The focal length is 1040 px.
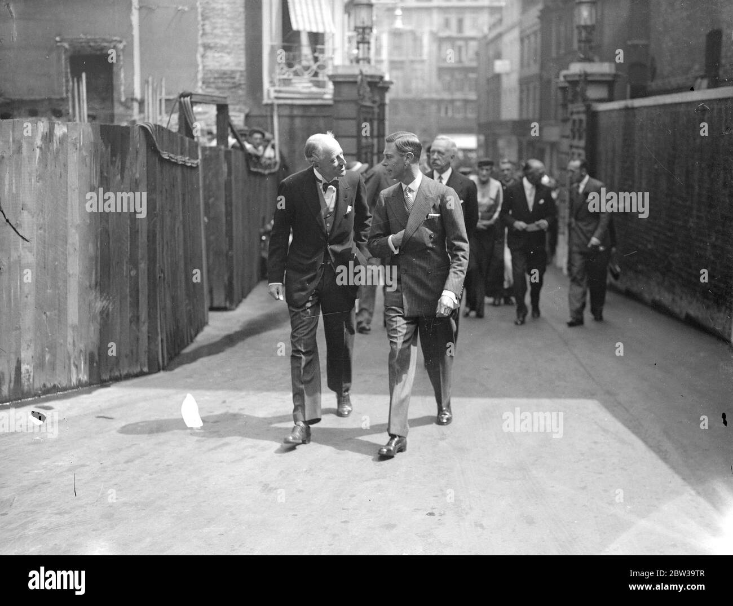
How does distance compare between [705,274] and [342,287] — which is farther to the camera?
[705,274]

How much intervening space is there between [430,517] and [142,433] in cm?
270

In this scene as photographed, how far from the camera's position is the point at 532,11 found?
2181 inches

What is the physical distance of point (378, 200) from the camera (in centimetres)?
744

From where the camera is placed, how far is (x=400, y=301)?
24.0ft

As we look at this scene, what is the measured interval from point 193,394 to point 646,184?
29.6ft

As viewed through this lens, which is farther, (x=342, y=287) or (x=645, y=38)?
(x=645, y=38)

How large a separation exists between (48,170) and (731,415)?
18.8 ft

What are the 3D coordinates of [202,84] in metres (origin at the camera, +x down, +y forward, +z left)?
(-4.62, 22.09, 3.47)

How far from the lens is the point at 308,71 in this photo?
2367cm

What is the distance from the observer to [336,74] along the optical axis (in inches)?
827

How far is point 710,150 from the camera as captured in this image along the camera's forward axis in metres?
11.9

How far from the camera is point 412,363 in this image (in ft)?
23.8

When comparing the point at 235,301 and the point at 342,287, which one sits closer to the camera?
the point at 342,287

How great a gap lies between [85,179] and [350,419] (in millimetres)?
2960

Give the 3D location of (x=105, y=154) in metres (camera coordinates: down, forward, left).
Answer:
(-1.25, 8.77, 2.20)

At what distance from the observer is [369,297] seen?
1220 cm

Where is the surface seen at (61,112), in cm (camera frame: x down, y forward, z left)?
(-376, 2058, 602)

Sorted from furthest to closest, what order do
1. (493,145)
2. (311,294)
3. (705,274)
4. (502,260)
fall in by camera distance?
1. (493,145)
2. (502,260)
3. (705,274)
4. (311,294)

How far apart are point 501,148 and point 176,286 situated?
60165mm

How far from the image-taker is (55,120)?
859cm

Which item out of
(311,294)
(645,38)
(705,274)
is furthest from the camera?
(645,38)

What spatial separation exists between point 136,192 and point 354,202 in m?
2.30
